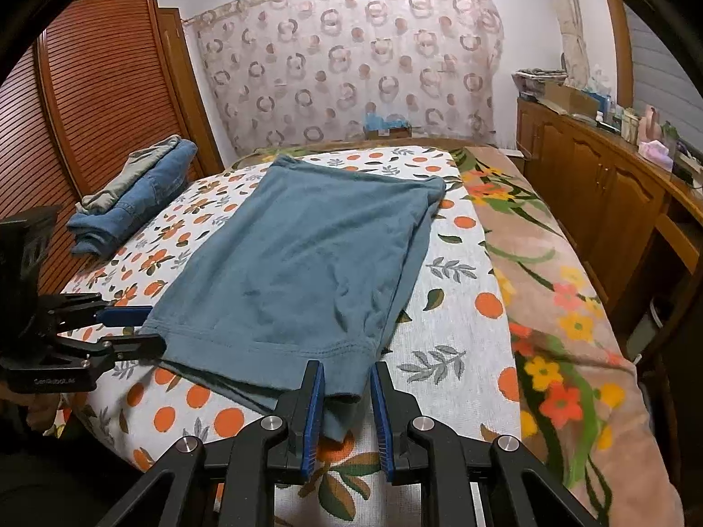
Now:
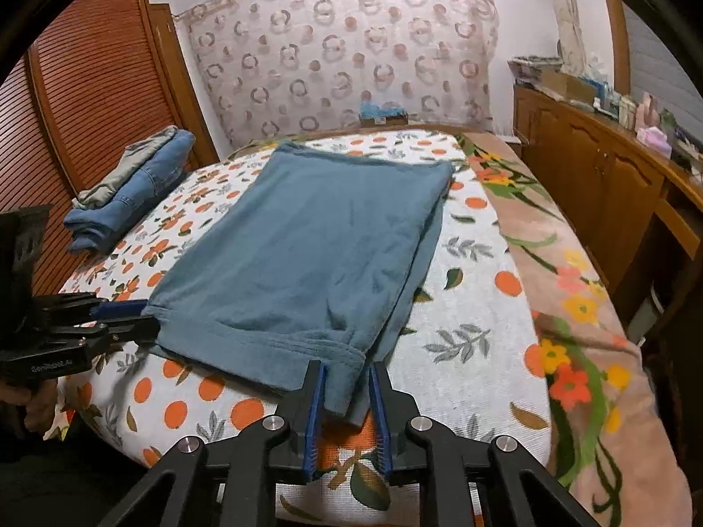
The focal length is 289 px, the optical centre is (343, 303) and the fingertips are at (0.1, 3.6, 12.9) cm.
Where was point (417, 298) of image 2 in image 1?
[399, 318]
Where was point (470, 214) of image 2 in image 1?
[457, 233]
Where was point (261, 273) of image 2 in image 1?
[255, 285]
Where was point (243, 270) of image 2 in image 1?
[238, 282]
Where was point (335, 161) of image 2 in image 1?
[330, 176]
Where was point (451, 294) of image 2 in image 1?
[430, 315]
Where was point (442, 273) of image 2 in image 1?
[423, 293]
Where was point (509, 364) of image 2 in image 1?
[482, 386]
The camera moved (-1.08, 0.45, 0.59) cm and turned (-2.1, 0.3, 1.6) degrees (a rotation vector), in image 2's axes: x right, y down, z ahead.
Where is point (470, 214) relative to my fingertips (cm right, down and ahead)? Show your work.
Match in image 1: (457, 233)
Lens distortion: too large to triangulate
Depth by eye ≈ 18.9 cm
Right of the camera ≈ 9.2 cm
Down from the camera ≈ -6.5 cm
From the fingertips = (right, down, depth) − fingertips = (9.2, -6.5, 18.9) − (0.1, 3.6, 12.9) = (9.1, -10.1, 6.0) cm
Would the fingertips close on that exact spot? no
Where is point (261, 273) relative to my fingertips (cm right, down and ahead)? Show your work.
Match in image 1: (255, 285)
Lens distortion: too large to triangulate
Depth by eye ≈ 18.1 cm
Right of the camera ≈ -5.3 cm
Down from the camera ≈ -2.0 cm
From the fingertips = (right, down, depth) − fingertips = (-5.3, -2.0, 18.1) − (0.1, 3.6, 12.9) = (-5.4, -5.6, 5.2) cm
Would the fingertips close on that exact spot? no
